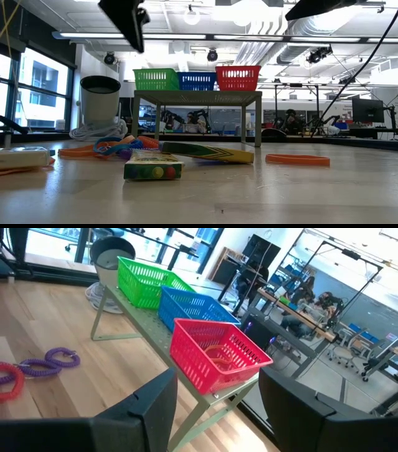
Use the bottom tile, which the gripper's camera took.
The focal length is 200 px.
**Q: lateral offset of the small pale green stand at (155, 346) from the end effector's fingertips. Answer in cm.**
left 8.9

